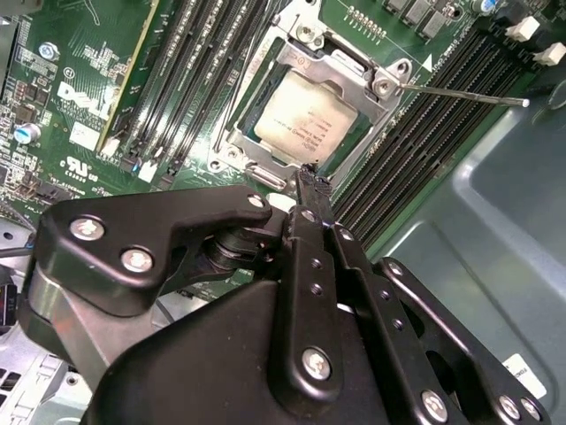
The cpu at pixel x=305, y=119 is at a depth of 17.6cm.
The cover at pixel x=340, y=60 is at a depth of 15.4cm.
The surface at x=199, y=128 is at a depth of 18.3cm.
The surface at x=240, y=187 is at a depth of 11.7cm.
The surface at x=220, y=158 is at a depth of 18.9cm.
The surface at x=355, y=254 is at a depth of 11.7cm.
